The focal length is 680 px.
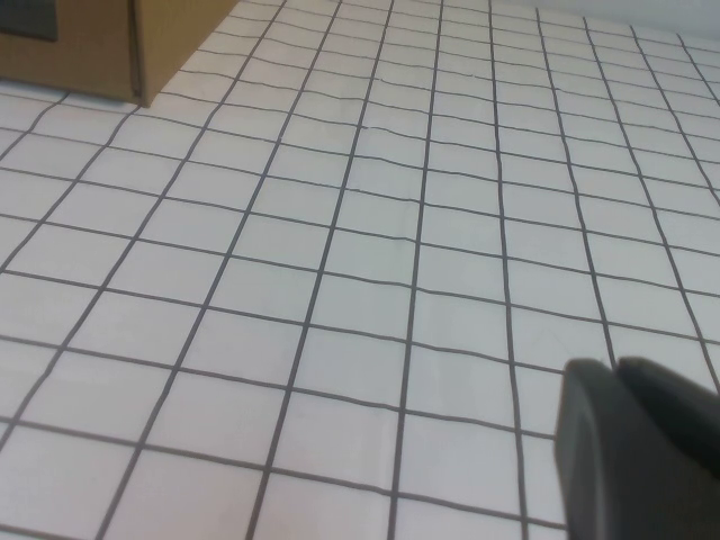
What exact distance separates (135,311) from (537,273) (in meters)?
0.202

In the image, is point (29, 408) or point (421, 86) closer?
point (29, 408)

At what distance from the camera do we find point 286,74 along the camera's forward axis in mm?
503

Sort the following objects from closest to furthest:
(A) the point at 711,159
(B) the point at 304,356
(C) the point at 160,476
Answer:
(C) the point at 160,476
(B) the point at 304,356
(A) the point at 711,159

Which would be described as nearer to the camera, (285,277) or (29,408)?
(29,408)

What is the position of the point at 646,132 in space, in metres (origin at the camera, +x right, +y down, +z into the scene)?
(0.215, -0.106, 0.499)

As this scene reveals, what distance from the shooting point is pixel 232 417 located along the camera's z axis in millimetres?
267

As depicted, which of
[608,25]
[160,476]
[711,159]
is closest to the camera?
[160,476]

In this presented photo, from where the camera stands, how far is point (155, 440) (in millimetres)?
256

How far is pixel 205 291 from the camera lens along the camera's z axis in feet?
1.049

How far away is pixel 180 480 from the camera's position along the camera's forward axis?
244mm

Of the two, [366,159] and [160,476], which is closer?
[160,476]

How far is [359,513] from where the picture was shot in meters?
0.242

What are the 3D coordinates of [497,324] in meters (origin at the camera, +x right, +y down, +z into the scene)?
(0.070, 0.022, 0.325)

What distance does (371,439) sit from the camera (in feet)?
0.874

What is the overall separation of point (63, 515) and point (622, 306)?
268mm

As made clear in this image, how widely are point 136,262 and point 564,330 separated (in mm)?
208

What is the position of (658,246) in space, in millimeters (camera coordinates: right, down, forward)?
(175, -18, 390)

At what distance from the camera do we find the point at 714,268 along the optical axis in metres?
0.381

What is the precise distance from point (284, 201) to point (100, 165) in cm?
10.6

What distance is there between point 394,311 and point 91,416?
14.0 centimetres

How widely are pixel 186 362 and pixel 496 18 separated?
0.497m

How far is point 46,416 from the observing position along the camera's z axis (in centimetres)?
25.8
